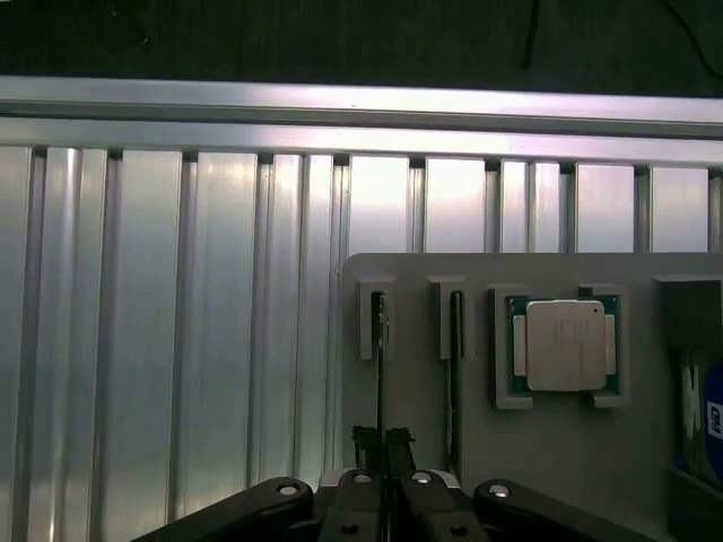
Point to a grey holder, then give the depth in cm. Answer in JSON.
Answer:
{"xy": [532, 452], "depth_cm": 21.8}

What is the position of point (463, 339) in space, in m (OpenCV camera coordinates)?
(0.046, 0.028, 0.200)

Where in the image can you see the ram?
(382,373)

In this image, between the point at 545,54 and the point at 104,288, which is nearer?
the point at 104,288

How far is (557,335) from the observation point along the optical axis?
0.208 metres

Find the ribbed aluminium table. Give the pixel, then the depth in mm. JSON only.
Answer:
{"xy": [171, 338], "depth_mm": 229}

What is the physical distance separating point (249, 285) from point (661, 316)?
211mm

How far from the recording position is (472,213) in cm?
23.2

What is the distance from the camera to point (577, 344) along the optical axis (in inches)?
8.19

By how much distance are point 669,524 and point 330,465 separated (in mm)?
170

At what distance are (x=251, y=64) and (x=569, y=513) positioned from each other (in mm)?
1186

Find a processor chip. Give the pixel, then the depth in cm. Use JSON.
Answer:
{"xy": [565, 344], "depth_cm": 20.8}

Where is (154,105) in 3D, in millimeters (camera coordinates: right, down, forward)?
(-109, -90, 233)

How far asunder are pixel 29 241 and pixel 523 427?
271mm

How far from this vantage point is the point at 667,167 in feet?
0.772

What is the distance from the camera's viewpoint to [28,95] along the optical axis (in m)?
0.232

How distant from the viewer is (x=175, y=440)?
0.748 feet

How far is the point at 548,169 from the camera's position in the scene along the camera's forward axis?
0.234 meters

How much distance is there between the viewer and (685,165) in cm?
23.7

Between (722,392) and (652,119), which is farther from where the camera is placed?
(652,119)

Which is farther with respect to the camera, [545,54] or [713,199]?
[545,54]
